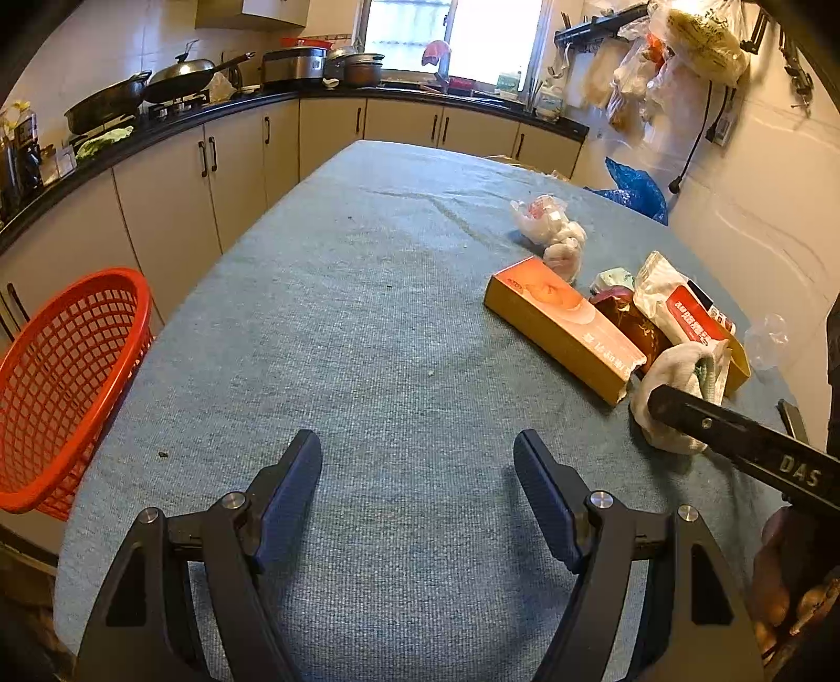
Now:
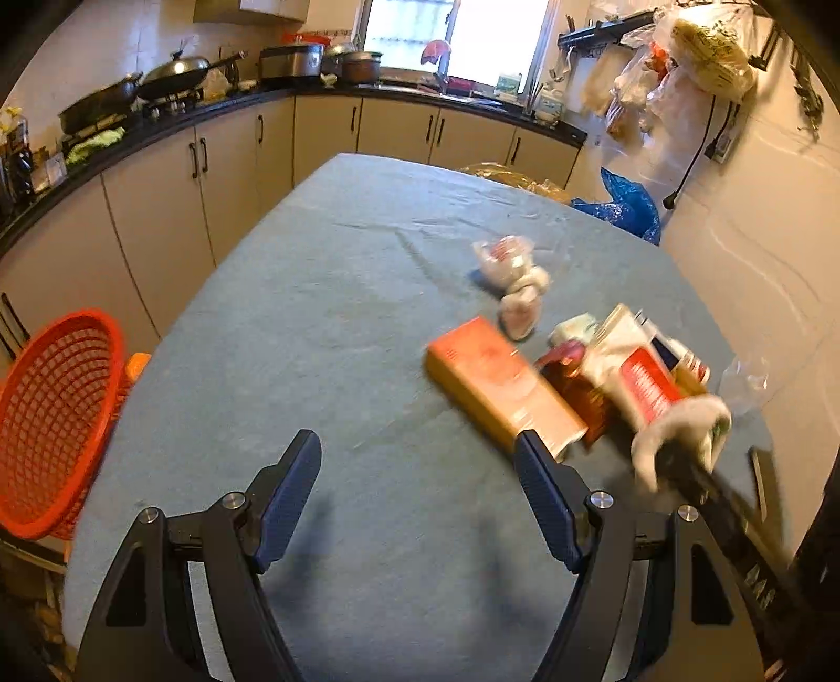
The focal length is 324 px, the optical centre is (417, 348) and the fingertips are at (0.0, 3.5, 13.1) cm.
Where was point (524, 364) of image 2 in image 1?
[582, 298]
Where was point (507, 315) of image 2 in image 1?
[552, 263]
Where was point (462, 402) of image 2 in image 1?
[529, 334]
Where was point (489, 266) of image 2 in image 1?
[526, 225]
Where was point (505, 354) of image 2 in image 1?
[563, 288]
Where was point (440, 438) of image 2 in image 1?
[510, 368]
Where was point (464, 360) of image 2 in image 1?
[527, 290]
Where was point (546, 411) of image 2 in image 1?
[609, 338]
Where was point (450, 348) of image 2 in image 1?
[512, 280]
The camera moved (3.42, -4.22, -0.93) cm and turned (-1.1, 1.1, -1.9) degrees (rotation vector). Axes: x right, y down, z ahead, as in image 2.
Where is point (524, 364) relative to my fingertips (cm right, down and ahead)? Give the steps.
Match in image 1: (582, 298)
Lens distortion: too large to triangulate
Estimated depth ≈ 19.5 cm
Right of the camera ≈ 6.7 cm
Down from the camera ≈ 1.0 cm
Offset = (right, down, depth) - fingertips = (6.7, 1.0, 19.5) - (0.0, 3.5, 13.1) = (6.7, -2.5, 6.4) cm
Between the fingers? no
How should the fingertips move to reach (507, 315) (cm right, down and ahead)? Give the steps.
Match in image 1: (552, 263)
Lens distortion: too large to triangulate
Estimated depth ≈ 24.1 cm
Right of the camera ≈ 6.9 cm
Down from the camera ≈ -2.6 cm
Offset = (right, down, depth) - fingertips = (6.9, -2.6, 24.1) - (0.0, 3.5, 13.1) = (6.9, -6.1, 11.0) cm
Between the fingers? no
